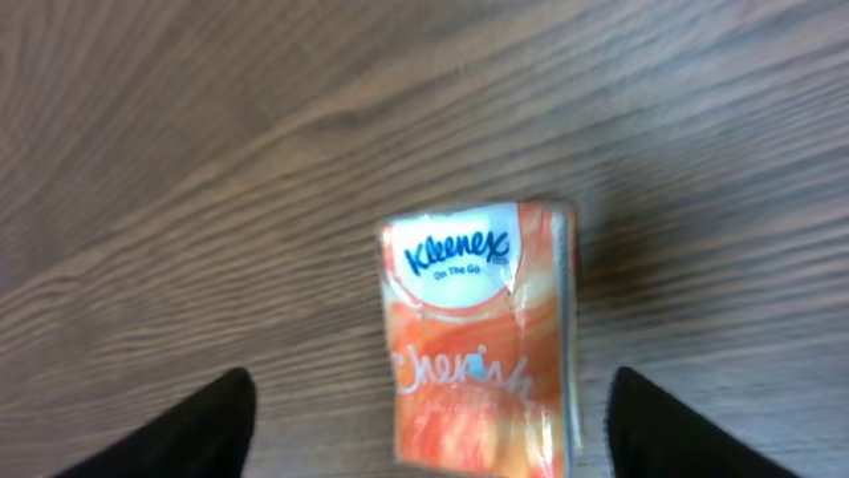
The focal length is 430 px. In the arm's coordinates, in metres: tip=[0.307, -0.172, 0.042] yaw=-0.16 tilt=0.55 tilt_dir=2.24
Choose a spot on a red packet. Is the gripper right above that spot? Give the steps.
Red packet: pixel (479, 259)
Going straight down, the gripper lands at: (452, 362)
Gap right in the picture ≈ 0.007 m
Gap up in the picture ≈ 0.027 m
Picture right, in the arm's axes = (cos(yaw), sin(yaw)) = (cos(-0.16), sin(-0.16)) = (0.987, -0.159)
Picture up, in the arm's axes = (-sin(yaw), cos(yaw)) = (0.159, 0.987)
Move = gap right × picture right + gap up × picture up = 0.007 × (0.987, -0.159) + 0.027 × (0.159, 0.987) = (0.011, 0.026) m
New position = tip + move = (0.307, -0.172) + (0.011, 0.026) = (0.318, -0.146) m
Distance to move = √(0.011² + 0.026²) = 0.028 m
Lined up (within 0.02 m)? 0.028 ≥ 0.02, so no
